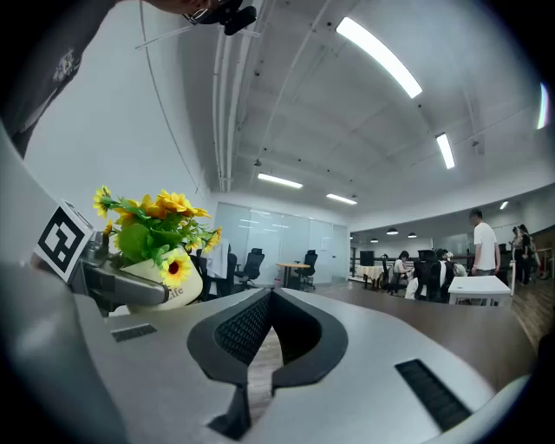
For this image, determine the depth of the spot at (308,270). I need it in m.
Maybe 4.048 m.

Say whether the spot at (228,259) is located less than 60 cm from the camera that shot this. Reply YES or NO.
NO

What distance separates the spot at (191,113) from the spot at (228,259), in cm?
Roughly 212.2 cm.

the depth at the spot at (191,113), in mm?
Roughly 1372 mm from the viewpoint.

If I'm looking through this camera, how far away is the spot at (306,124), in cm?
Depth: 256.4 cm.

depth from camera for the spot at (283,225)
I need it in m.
Close to 4.633 m.

